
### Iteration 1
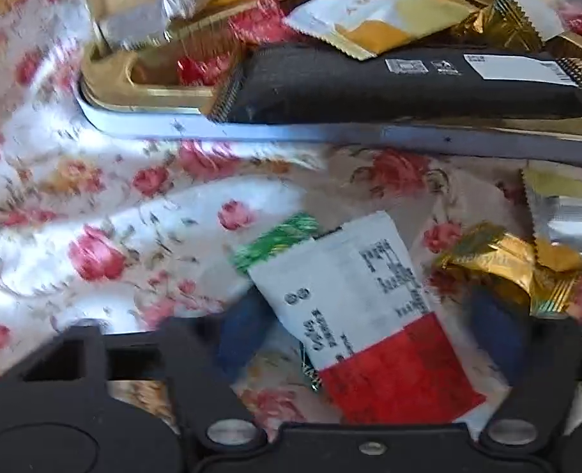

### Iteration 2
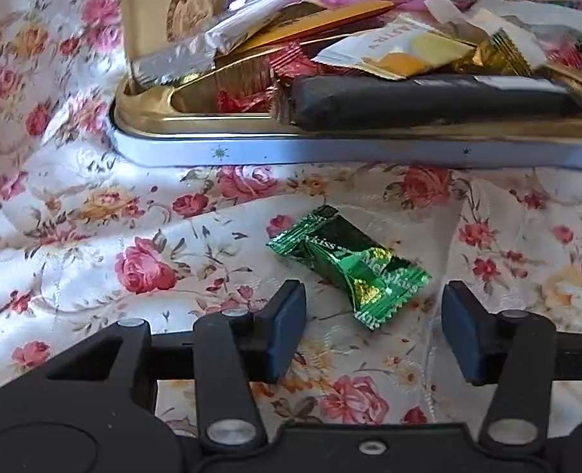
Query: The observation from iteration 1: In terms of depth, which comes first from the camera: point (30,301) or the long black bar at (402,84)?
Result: The long black bar at (402,84).
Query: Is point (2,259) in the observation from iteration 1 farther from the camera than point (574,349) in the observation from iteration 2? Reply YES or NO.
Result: YES.
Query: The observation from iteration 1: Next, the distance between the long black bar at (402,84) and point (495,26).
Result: Approximately 6.9 cm.
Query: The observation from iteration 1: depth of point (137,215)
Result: Approximately 18.4 cm.
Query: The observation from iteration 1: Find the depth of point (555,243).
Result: Approximately 15.1 cm.
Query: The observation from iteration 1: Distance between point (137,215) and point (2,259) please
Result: Approximately 6.7 cm.
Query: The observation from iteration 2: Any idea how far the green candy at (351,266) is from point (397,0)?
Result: Approximately 18.0 cm.
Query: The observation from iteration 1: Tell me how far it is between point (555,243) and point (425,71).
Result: Approximately 7.7 cm.
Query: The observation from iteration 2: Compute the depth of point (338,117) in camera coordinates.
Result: Approximately 17.0 cm.
